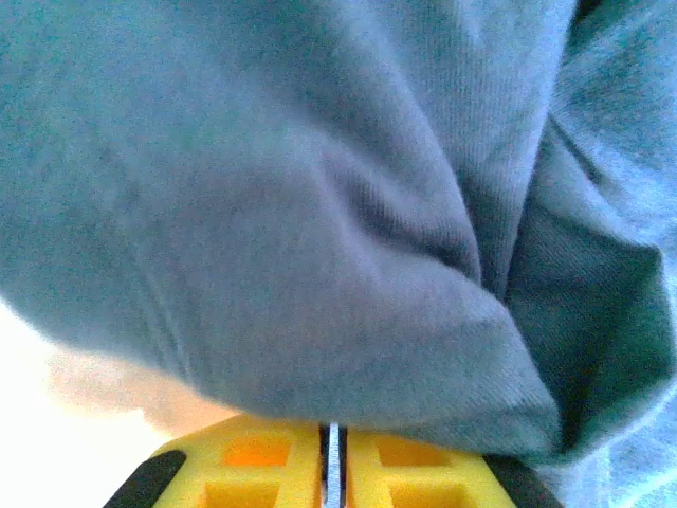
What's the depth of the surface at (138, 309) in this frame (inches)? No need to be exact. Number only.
3
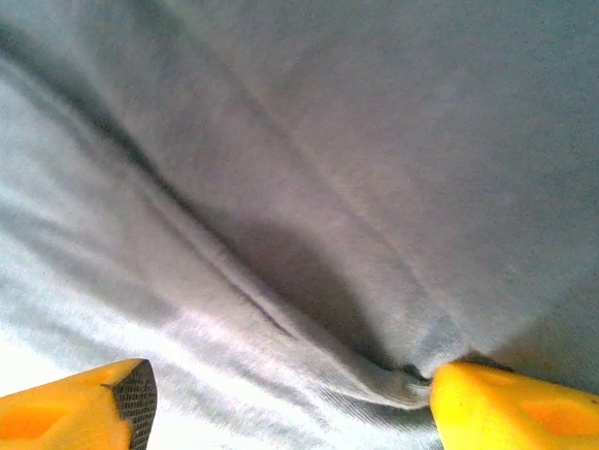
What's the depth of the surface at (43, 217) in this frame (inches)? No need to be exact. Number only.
4
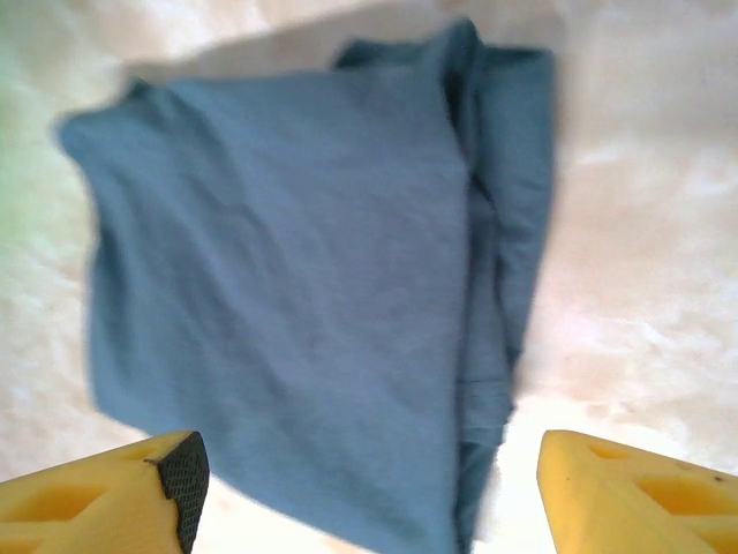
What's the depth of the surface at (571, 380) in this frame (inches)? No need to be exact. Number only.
7
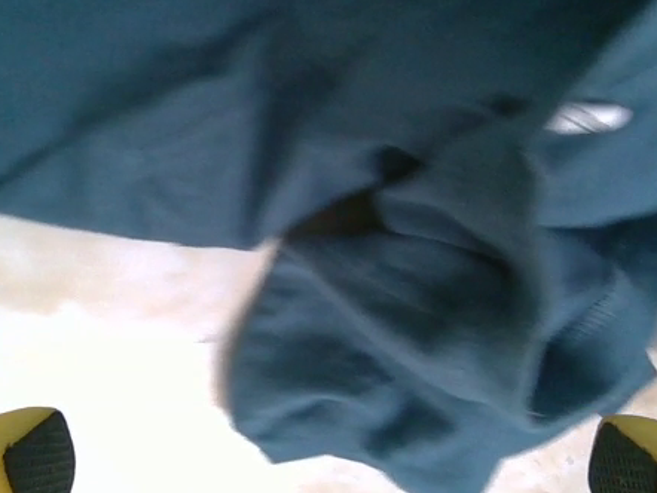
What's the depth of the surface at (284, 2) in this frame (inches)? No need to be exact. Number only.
7
